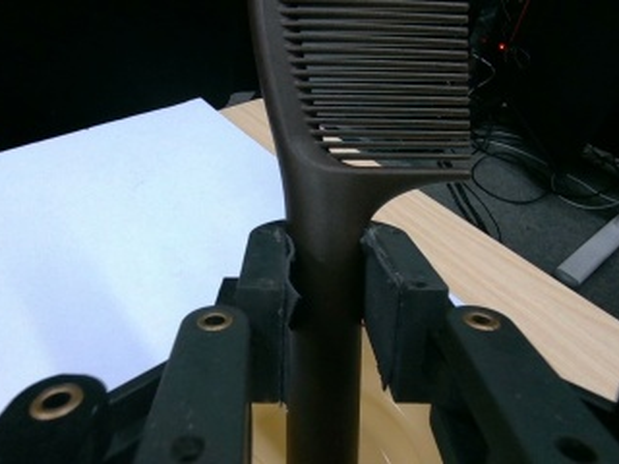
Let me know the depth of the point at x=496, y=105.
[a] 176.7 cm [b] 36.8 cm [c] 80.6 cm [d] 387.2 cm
[a]
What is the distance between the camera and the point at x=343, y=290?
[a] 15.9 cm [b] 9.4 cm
[b]
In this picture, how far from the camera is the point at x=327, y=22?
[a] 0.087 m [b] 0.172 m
[a]
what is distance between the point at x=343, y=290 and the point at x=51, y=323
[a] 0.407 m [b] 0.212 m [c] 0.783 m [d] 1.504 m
[b]
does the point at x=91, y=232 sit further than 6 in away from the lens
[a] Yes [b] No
[a]
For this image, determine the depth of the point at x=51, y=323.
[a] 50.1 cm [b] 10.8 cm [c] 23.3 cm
[c]
